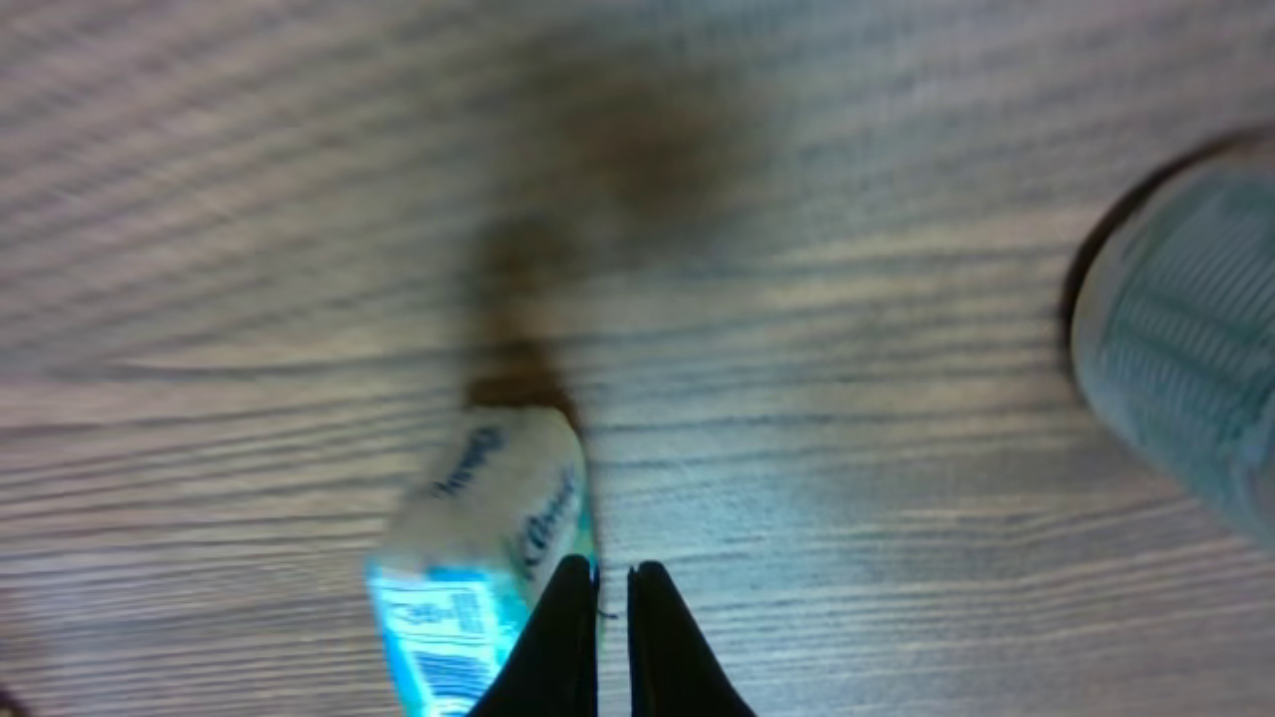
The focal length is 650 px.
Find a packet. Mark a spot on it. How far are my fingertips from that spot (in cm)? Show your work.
Where the fingertips would meet: at (630, 592), depth ~ 9.5 cm
Packet: at (483, 548), depth ~ 10.0 cm
Forward = object depth - fingertip depth = 10.0 - 9.5 = 0.5 cm
Right of the fingertips ~ -2.3 cm
Down from the fingertips ~ -0.5 cm
Total distance = sqrt(forward**2 + right**2 + down**2) = sqrt(0.5**2 + (-2.3)**2 + (-0.5)**2) = 2.4 cm
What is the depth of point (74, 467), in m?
0.156
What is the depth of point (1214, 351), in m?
0.095
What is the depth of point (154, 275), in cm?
13.6
